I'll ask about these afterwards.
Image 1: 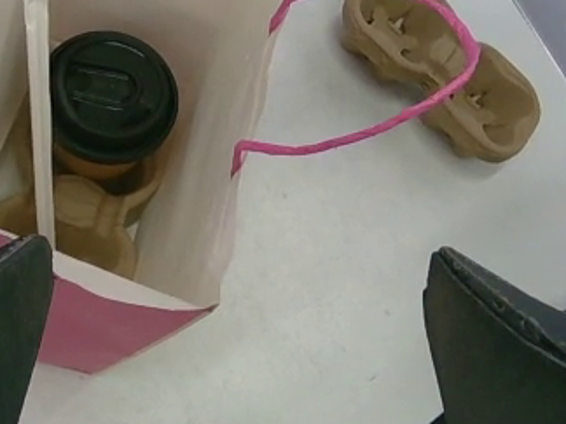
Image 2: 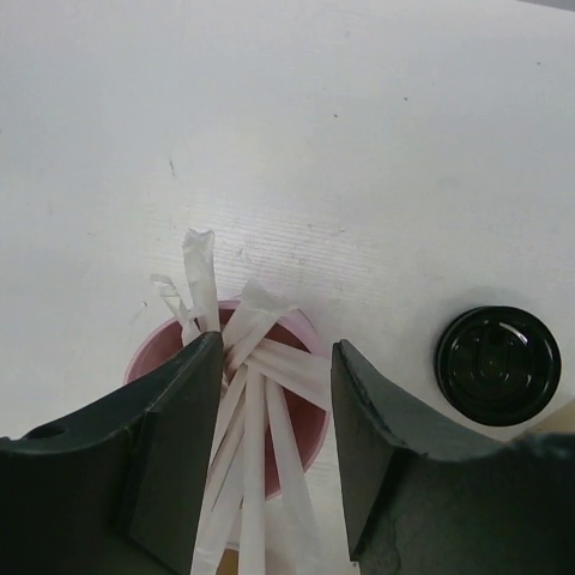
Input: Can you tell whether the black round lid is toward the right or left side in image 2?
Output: right
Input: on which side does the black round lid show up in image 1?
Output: left
